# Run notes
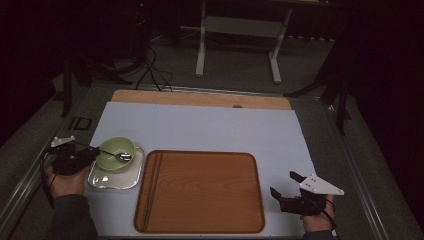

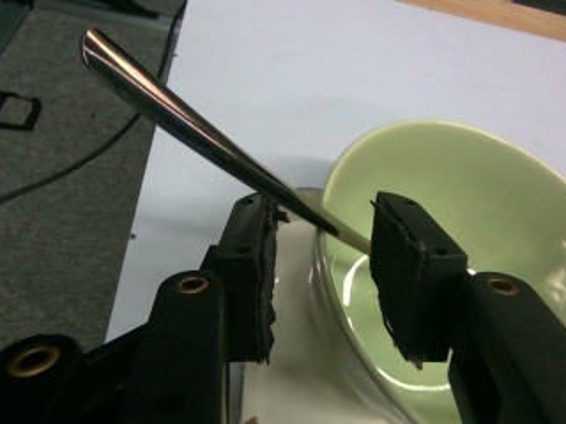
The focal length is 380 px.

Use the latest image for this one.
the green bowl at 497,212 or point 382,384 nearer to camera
Point 382,384
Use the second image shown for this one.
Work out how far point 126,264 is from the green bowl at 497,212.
6.5 inches
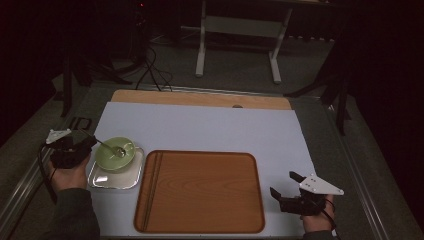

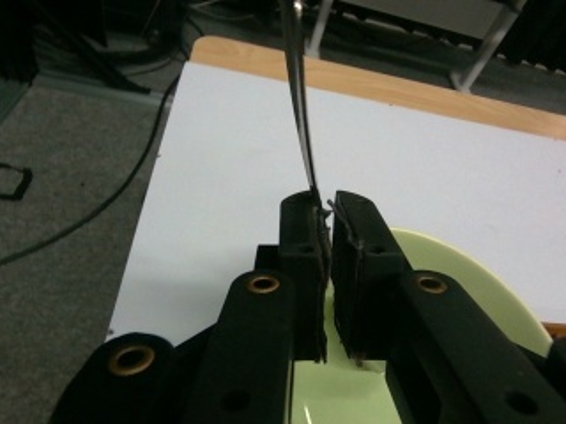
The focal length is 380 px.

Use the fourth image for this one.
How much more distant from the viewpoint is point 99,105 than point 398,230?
38.4 inches
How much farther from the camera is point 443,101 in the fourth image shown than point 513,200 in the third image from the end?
11.2 inches
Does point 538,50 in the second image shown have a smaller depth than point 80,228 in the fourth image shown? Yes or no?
Yes
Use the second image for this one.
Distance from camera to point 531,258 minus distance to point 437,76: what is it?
-4.6 inches
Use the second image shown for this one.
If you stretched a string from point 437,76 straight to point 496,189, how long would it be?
5.9 inches
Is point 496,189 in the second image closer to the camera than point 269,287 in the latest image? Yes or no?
No
